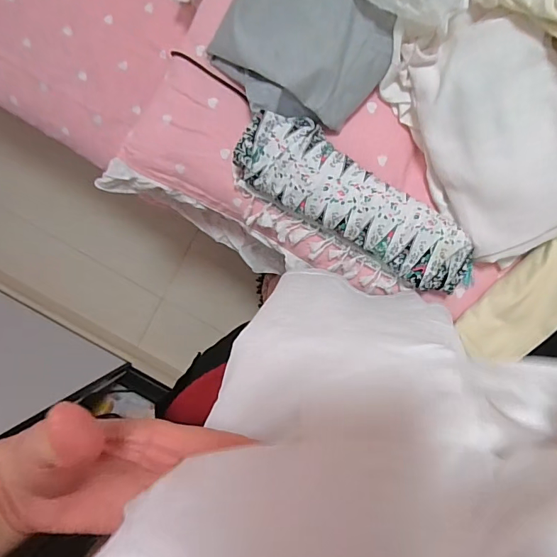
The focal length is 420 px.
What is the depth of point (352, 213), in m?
0.52
